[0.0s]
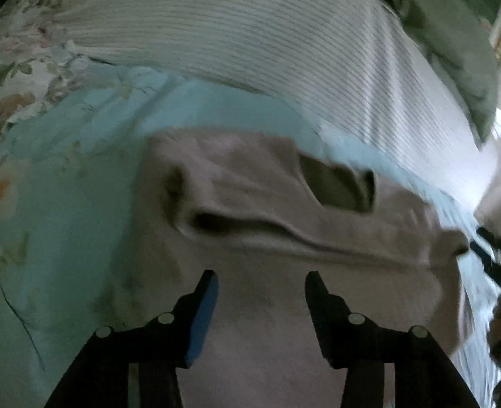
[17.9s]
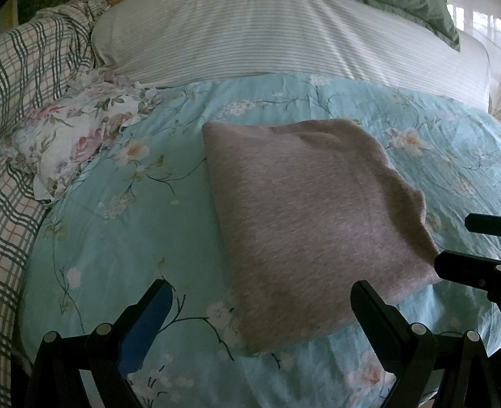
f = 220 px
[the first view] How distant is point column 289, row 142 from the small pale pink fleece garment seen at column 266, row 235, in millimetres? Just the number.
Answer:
144
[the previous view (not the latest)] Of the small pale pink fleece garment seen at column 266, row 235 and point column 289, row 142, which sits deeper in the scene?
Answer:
point column 289, row 142
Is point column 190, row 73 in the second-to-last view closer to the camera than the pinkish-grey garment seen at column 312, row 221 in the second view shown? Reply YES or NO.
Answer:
NO
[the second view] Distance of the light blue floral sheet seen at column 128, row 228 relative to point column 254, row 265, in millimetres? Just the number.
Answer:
195
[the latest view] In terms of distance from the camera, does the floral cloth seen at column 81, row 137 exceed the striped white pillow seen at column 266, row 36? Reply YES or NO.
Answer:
NO
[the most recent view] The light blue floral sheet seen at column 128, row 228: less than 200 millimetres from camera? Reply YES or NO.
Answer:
NO
